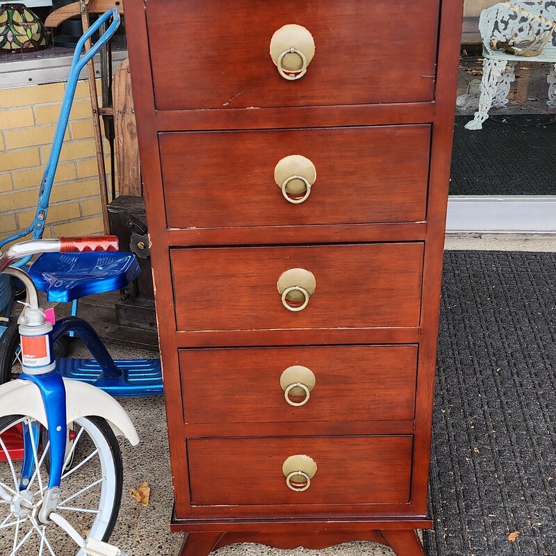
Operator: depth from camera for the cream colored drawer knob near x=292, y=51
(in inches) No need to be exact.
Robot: 56in
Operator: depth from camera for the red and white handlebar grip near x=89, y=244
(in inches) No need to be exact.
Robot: 63in
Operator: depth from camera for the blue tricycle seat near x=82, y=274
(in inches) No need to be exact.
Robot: 76in
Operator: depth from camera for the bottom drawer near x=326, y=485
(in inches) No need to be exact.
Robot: 69in
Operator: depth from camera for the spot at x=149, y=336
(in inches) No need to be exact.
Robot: 96in
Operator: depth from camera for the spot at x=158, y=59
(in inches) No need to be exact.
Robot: 57in
